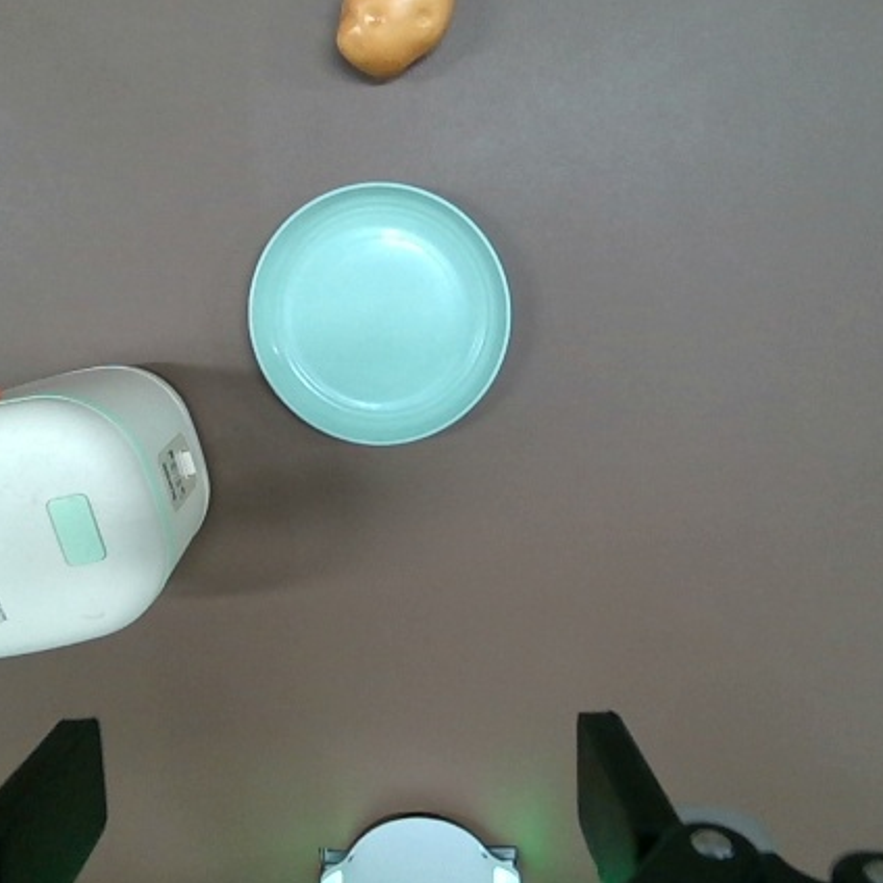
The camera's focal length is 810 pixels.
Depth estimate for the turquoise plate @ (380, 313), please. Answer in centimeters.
approximately 62.2 cm
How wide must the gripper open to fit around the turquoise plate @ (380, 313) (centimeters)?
approximately 19.6 cm
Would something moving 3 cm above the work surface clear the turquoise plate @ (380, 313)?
yep
